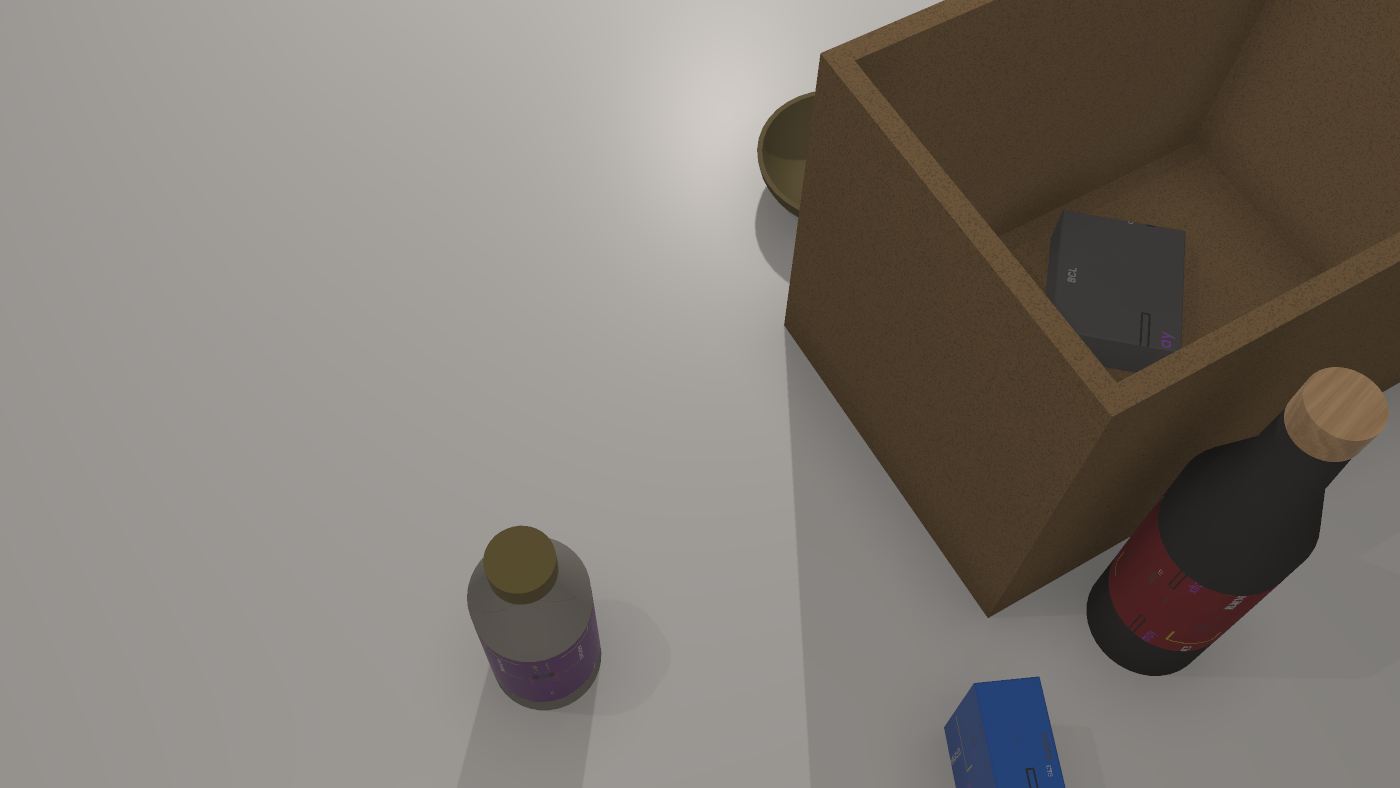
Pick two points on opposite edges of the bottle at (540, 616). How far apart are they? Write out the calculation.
Actual span ≈ 5.1 cm
Opposite edges: (475, 627), (593, 608)
Span in the image = √((593 - 475)² + (627 - 608)²) = 120 px
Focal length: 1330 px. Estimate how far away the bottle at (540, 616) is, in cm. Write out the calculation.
Distance from the camera = focal length × actual span / span in the image = 1330 × 5.1 / 120 = 56.5 cm
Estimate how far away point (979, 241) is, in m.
0.518
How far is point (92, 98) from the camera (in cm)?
83.0
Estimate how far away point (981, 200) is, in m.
0.734
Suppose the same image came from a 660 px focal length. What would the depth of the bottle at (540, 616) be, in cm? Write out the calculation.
Distance from the camera = focal length × actual span / span in the image = 660 × 5.1 / 120 = 28.0 cm
